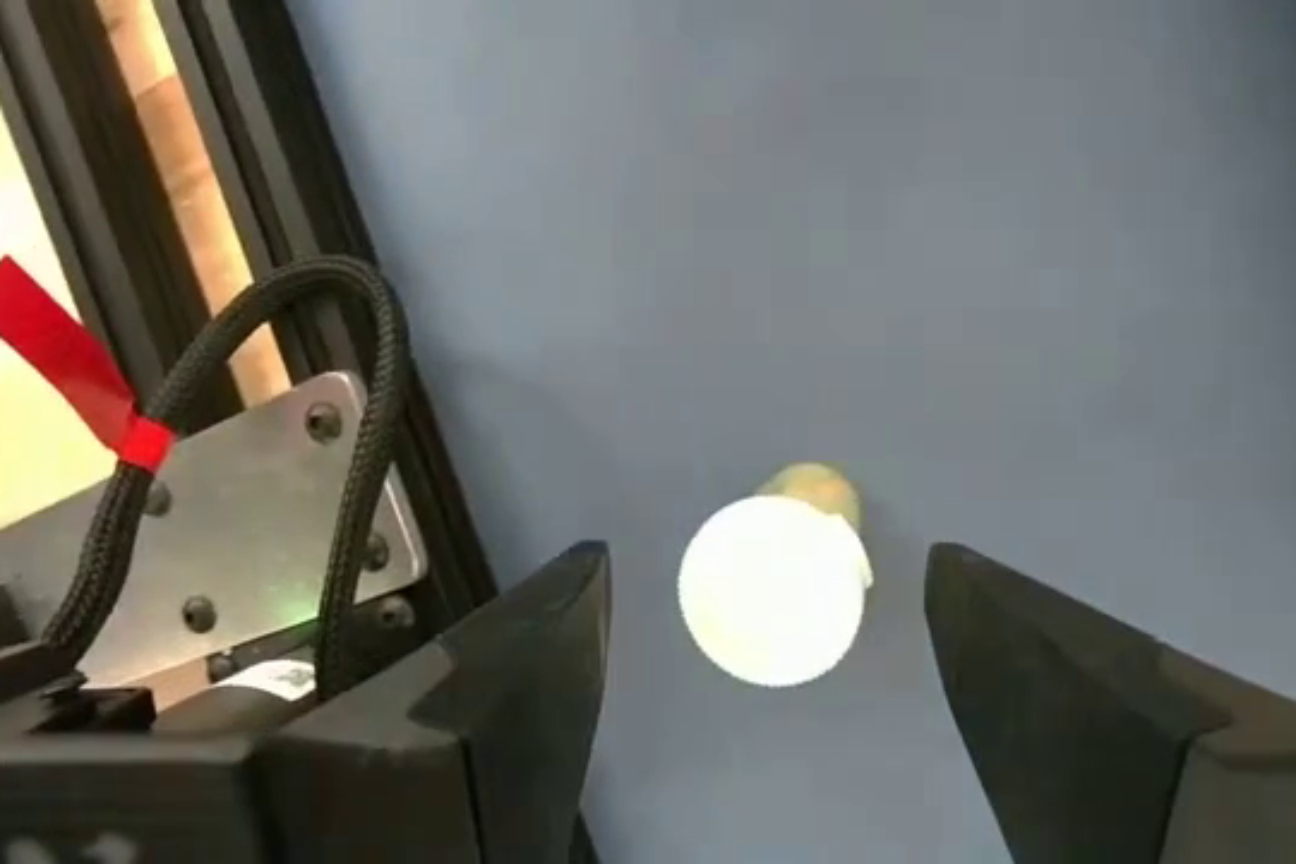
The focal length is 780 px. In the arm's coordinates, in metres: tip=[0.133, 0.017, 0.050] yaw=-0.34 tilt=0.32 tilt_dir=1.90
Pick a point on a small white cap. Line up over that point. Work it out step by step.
Small white cap: pixel (776, 577)
Going straight down, the gripper lands at: (778, 560)
Gap right in the picture ≈ 0.000 m
Gap up in the picture ≈ -0.002 m
Picture right, in the arm's axes = (cos(yaw), sin(yaw)) = (cos(-0.34), sin(-0.34)) = (0.943, -0.333)
Picture up, in the arm's axes = (-sin(yaw), cos(yaw)) = (0.333, 0.943)
Move = gap right * picture right + gap up * picture up = 0.000 * (0.943, -0.333) + (-0.002) * (0.333, 0.943) = (-0.001, -0.002) m
Target = tip + move = (0.133, 0.017) + (-0.001, -0.002) = (0.132, 0.015) m
Distance to move = sqrt((-0.001)^2 + (-0.002)^2) = 0.002 m
Lined up before moving (within 0.02 m)? 0.002 < 0.02, so yes
